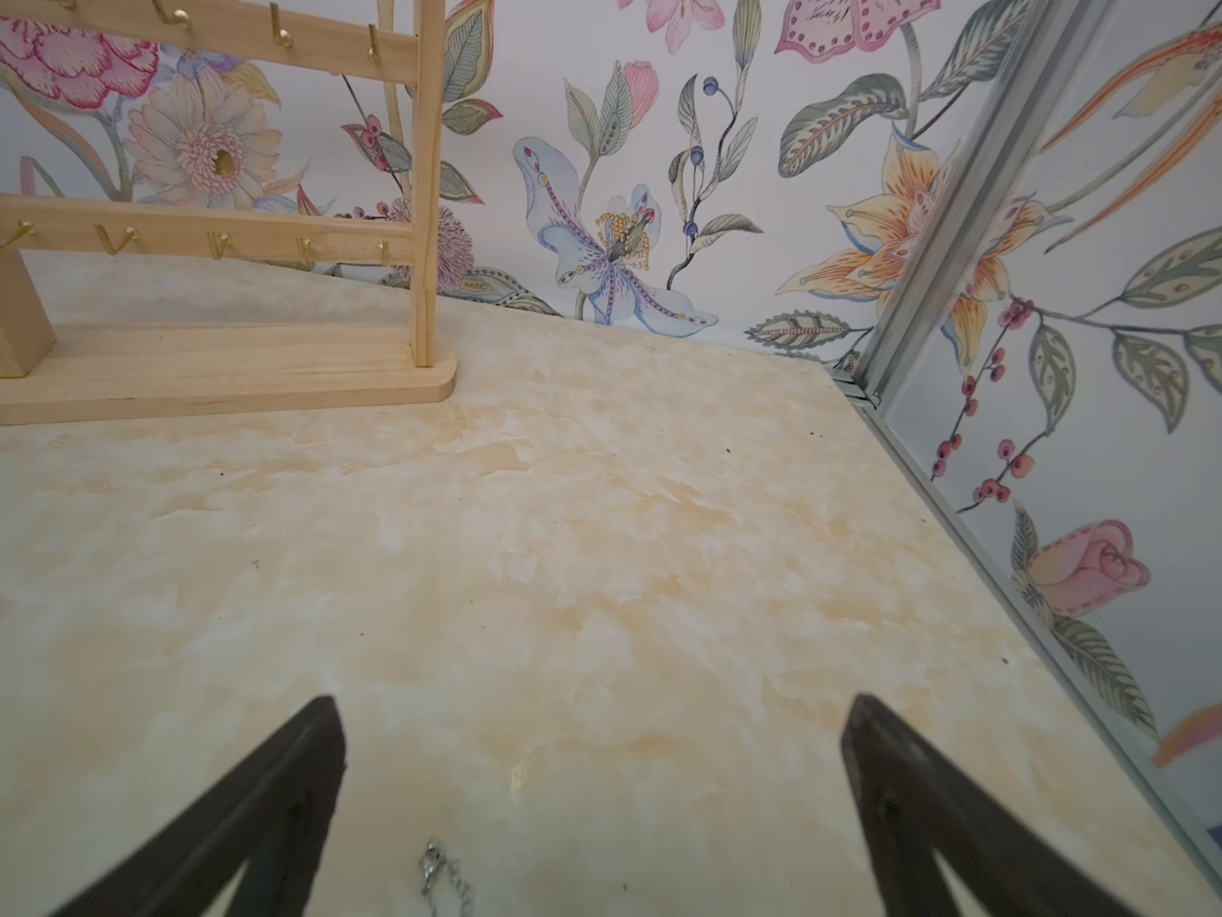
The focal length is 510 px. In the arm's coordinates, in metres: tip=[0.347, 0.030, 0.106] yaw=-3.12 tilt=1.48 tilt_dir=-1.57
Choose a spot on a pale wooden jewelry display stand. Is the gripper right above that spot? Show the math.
Pale wooden jewelry display stand: at (112, 371)
Where the gripper would land: below the image
Gap right in the image ≈ -0.259 m
Gap up in the image ≈ 0.203 m
Image right, in the arm's axes = (cos(yaw), sin(yaw)) = (cos(-3.12), sin(-3.12)) = (-1.000, -0.022)
Image up, in the arm's axes = (-sin(yaw), cos(yaw)) = (0.022, -1.000)
Move = gap right × image right + gap up × image up = -0.259 × (-1.000, -0.022) + 0.203 × (0.022, -1.000) = (0.263, -0.197) m
Target = tip + move = (0.347, 0.030) + (0.263, -0.197) = (0.610, -0.167) m
Distance to move = √(0.263² + (-0.197)²) = 0.329 m
Lined up (within 0.02 m)? 0.329 ≥ 0.02, so no
